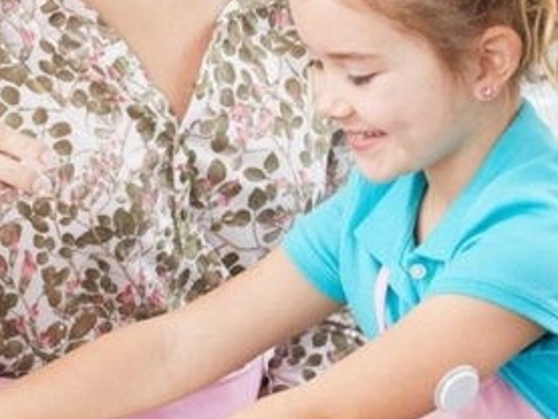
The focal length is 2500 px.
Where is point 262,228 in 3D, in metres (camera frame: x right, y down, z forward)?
(-0.02, 0.02, 2.34)

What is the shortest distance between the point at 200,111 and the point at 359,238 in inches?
12.9

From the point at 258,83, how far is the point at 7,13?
0.81ft

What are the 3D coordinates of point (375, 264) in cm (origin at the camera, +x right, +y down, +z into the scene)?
(8, 4, 203)

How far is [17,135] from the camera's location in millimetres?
1853

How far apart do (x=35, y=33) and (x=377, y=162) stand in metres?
0.51

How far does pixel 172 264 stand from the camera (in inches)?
91.0

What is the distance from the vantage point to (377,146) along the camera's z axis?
1881 mm

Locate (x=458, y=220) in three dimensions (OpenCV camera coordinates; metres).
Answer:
(0.14, 0.01, 1.92)

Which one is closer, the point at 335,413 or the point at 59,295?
the point at 335,413

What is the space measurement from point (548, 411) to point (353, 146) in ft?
0.83

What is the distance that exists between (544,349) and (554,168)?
138mm

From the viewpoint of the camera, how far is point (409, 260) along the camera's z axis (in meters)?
1.97

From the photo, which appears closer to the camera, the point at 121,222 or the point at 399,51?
the point at 399,51

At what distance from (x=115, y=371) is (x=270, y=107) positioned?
40 cm

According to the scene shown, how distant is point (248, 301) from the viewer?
6.85ft

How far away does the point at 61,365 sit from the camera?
204 cm

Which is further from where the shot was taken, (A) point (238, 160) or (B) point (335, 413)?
(A) point (238, 160)

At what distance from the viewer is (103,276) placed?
90.1 inches

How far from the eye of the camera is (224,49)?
2.33 metres

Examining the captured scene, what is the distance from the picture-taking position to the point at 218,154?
2318 mm
